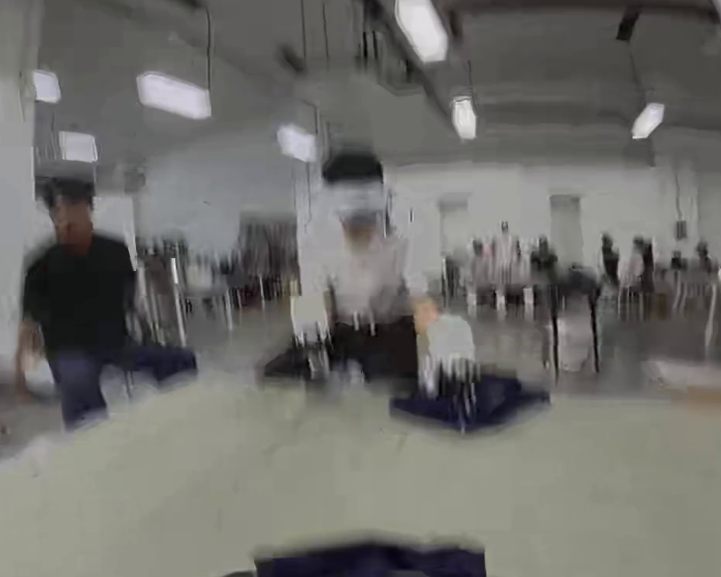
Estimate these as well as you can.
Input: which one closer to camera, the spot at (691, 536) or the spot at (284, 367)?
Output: the spot at (691, 536)
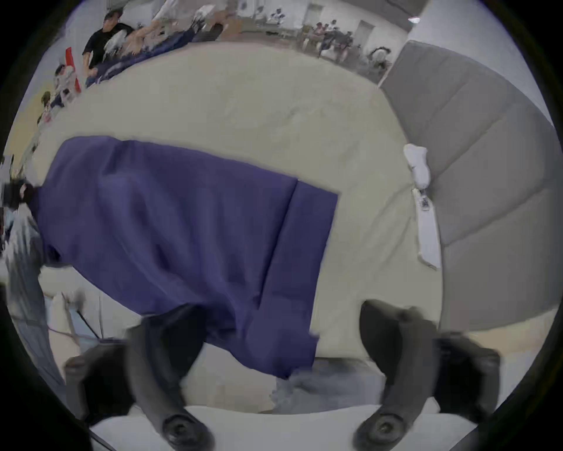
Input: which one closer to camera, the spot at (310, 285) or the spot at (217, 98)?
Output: the spot at (310, 285)
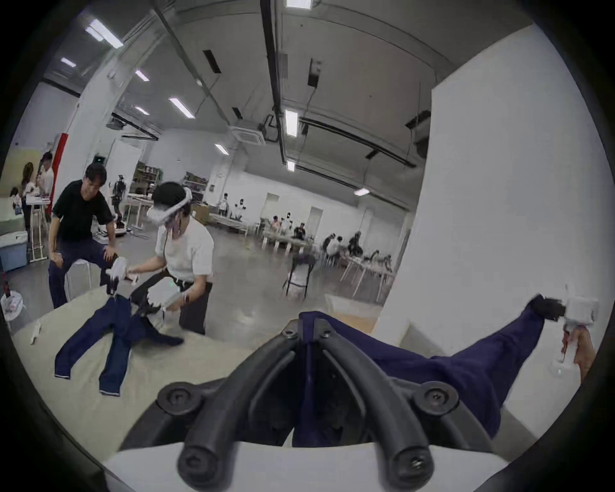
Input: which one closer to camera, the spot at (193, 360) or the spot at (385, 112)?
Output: the spot at (193, 360)
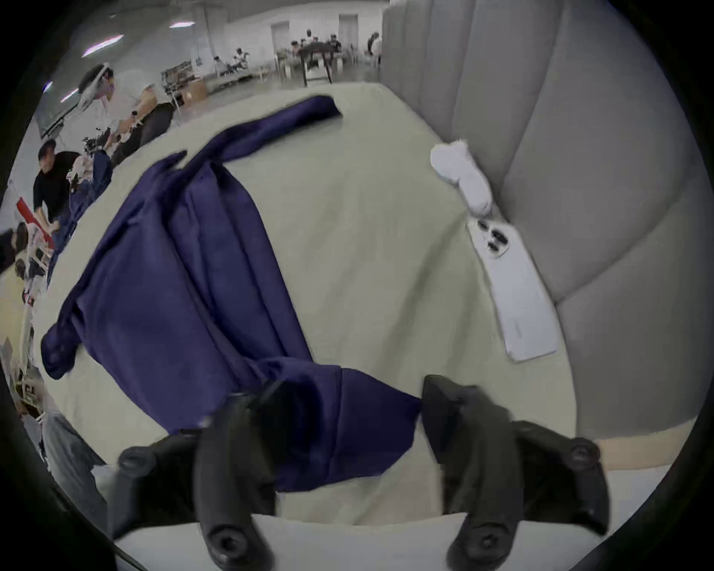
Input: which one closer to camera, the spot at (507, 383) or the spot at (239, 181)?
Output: the spot at (507, 383)
